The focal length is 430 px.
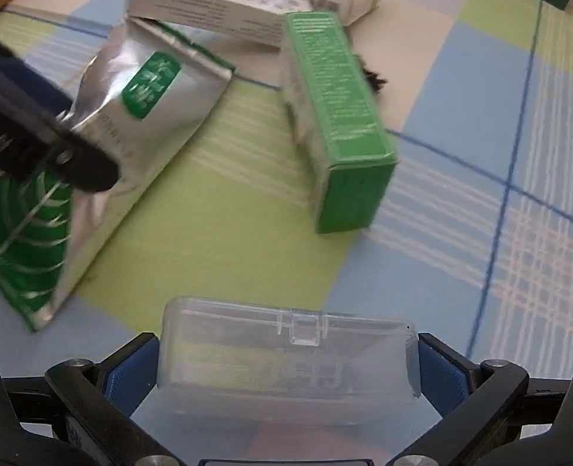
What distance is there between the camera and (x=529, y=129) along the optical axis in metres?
0.275

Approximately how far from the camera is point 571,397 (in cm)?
6.9

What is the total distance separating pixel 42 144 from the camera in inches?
4.75

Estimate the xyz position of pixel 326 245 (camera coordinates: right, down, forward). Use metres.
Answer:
(0.020, 0.006, 0.219)

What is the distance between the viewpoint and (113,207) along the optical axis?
197 millimetres

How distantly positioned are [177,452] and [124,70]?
0.591 ft

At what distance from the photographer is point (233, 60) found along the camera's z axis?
0.286m

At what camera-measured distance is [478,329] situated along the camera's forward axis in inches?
7.87

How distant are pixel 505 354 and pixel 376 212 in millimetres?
96

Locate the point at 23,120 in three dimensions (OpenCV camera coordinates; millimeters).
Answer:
(-78, -33, 112)

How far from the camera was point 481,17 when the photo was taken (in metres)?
0.346

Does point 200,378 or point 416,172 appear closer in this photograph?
point 200,378

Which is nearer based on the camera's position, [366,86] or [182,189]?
[366,86]

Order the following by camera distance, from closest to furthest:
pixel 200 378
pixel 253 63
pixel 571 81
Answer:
1. pixel 200 378
2. pixel 253 63
3. pixel 571 81

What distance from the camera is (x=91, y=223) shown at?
184mm

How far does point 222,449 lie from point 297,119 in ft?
0.533

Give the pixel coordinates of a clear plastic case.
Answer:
(287, 357)

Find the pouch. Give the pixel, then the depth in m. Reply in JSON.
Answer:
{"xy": [122, 132], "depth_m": 0.195}

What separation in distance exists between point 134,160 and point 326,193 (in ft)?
0.307
